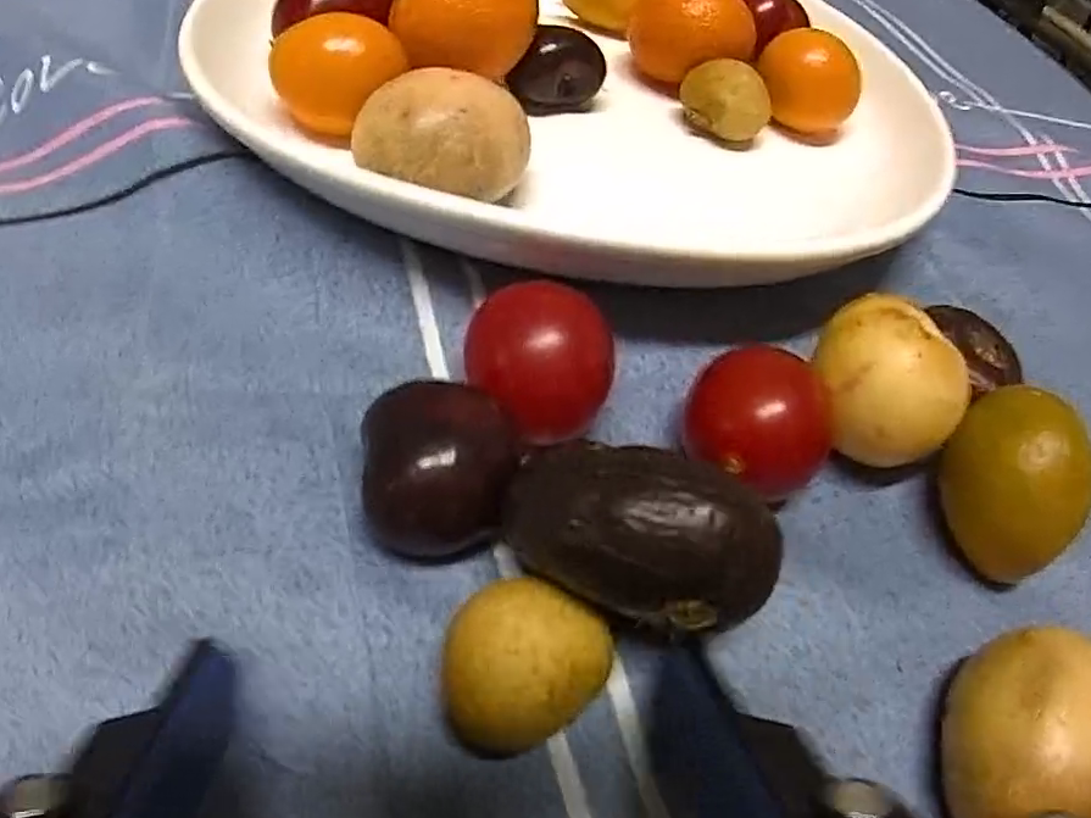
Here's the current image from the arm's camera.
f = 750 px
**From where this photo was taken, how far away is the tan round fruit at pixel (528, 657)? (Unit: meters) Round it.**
~0.10 m

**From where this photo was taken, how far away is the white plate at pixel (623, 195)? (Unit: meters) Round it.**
~0.19 m

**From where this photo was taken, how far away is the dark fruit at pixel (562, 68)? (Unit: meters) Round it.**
~0.20 m

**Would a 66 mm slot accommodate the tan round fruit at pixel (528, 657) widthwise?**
yes

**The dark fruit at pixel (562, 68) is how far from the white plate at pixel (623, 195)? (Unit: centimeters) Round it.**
~5 cm

